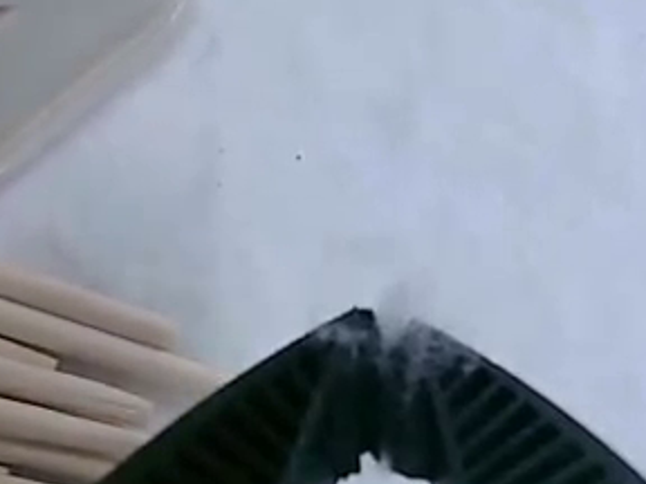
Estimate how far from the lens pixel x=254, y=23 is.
Approx. 205 mm.
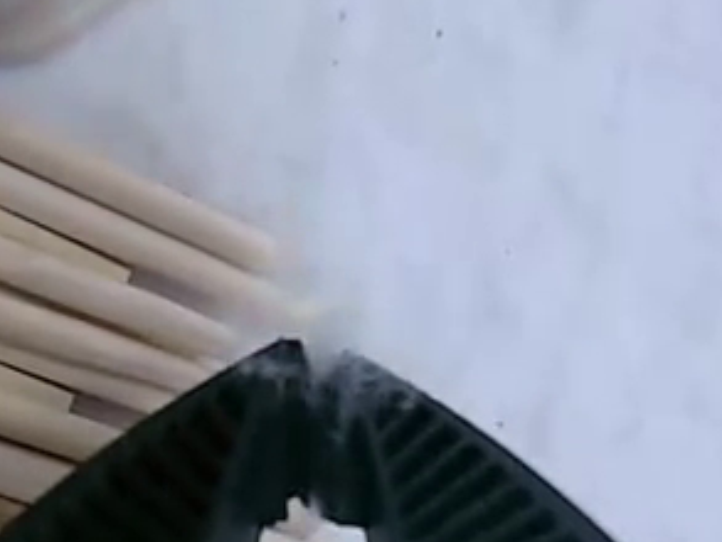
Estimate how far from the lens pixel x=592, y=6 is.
Approx. 168 mm.
